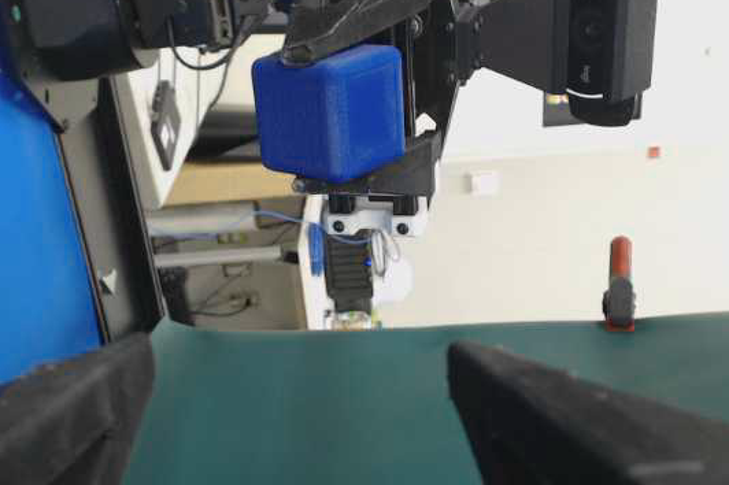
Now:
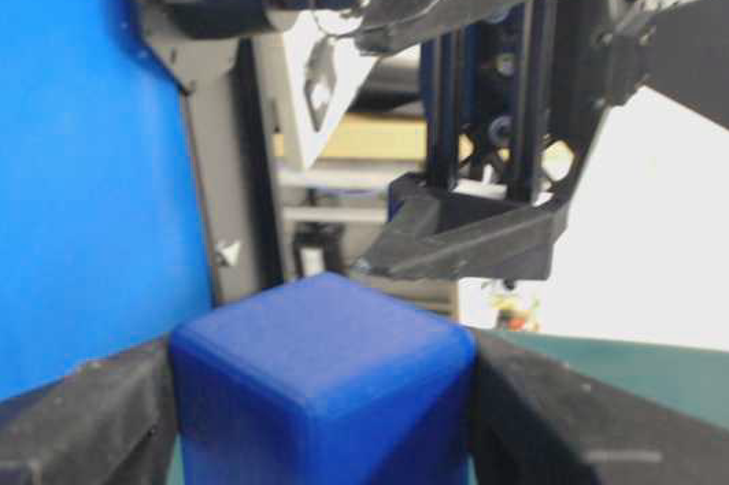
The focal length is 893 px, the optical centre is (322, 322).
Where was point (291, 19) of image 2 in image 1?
[154, 57]
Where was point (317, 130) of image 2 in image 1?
[166, 169]
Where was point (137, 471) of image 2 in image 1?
on the gripper
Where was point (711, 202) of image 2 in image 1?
[523, 217]
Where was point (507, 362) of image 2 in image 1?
on the gripper
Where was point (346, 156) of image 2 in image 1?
[183, 202]
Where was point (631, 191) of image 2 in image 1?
[451, 214]
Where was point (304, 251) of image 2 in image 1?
hidden
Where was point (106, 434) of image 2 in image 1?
on the gripper
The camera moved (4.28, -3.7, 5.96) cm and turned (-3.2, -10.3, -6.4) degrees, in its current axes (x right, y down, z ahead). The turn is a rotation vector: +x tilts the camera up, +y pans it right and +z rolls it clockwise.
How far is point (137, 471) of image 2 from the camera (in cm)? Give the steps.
In image 1: it moves with the camera, so can't triangulate
Depth ≈ 13.6 cm
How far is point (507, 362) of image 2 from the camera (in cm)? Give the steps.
In image 1: it moves with the camera, so can't triangulate
Depth ≈ 13.8 cm
